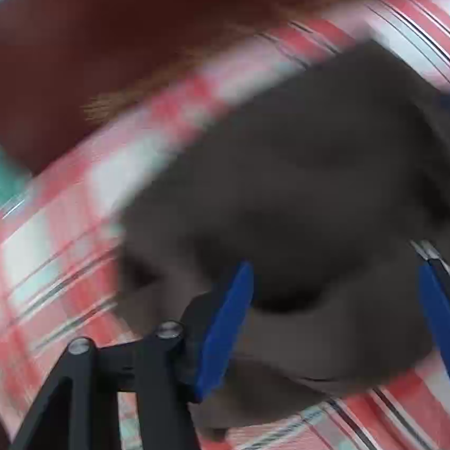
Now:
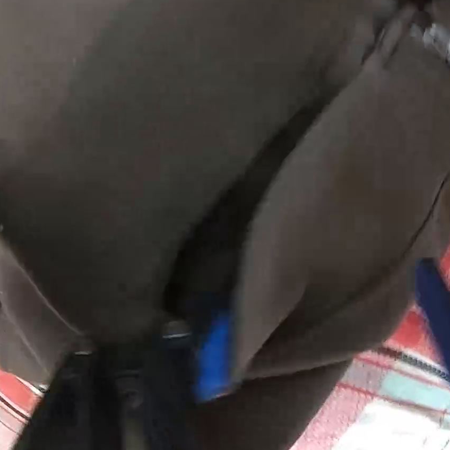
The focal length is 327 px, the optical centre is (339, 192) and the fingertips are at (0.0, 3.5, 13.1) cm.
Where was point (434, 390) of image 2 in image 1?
out of view
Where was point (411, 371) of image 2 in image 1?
[361, 446]
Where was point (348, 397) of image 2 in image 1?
[312, 440]
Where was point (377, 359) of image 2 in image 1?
[341, 423]
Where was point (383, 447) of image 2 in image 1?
out of view
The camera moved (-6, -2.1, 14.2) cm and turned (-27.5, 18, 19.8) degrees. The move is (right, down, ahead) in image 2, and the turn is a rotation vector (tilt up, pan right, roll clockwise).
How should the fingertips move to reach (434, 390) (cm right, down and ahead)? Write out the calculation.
In image 1: out of view, so can't triangulate
Estimated depth ≈ 20.2 cm
Right of the camera ≈ 7.0 cm
Down from the camera ≈ 14.6 cm
Offset = (right, down, depth) − fingertips = (7.0, 14.6, 20.2) − (0.0, 3.5, 13.1) = (7.0, 11.1, 7.1) cm
Between the fingers? no
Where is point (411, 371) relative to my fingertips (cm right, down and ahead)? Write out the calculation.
In image 1: (361, 446)
Lens distortion: too large to triangulate
Estimated depth ≈ 19.3 cm
Right of the camera ≈ 4.8 cm
Down from the camera ≈ 12.1 cm
Offset = (right, down, depth) − fingertips = (4.8, 12.1, 19.3) − (0.0, 3.5, 13.1) = (4.8, 8.6, 6.2) cm
Between the fingers? no
